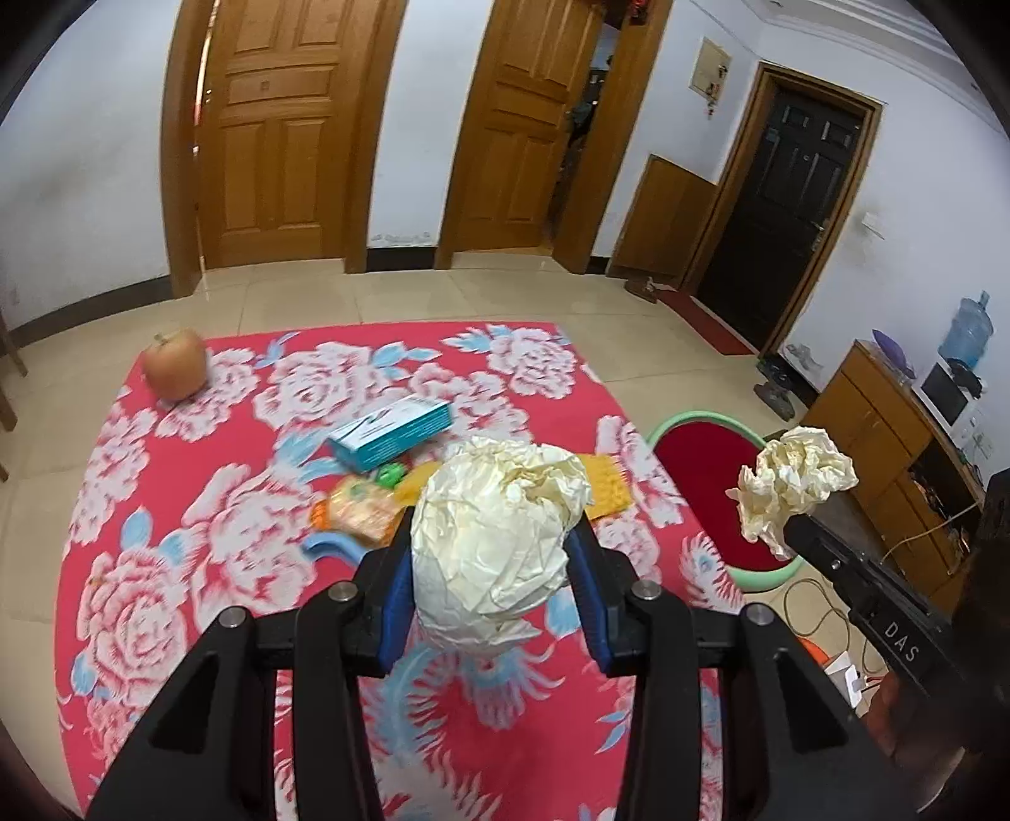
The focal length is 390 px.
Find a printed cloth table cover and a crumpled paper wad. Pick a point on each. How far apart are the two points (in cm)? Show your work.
Printed cloth table cover: pixel (190, 537), depth ≈ 20.1 cm
Crumpled paper wad: pixel (499, 537), depth ≈ 9.2 cm
Difference across the image ≈ 22.7 cm
Depth difference = 20.1 - 9.2 = 10.9 cm
Straight-line distance = √(difference across the image² + depth difference²) = √(22.7² + 10.9²) = 25.2 cm
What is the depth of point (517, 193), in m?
2.084
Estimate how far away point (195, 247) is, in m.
1.323
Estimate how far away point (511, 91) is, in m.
1.514
